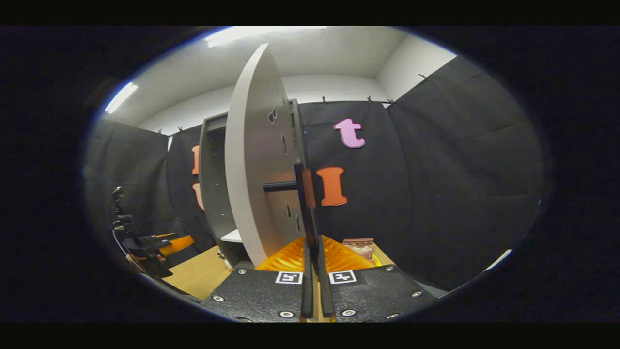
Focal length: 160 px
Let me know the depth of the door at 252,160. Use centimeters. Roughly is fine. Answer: 10 centimeters
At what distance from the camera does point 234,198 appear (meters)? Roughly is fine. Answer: 0.09 meters
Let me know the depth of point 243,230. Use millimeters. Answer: 90 millimeters
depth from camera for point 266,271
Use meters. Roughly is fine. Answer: 0.07 meters
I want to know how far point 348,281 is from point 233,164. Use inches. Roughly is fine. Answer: 4 inches
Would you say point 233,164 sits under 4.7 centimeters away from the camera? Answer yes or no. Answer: No
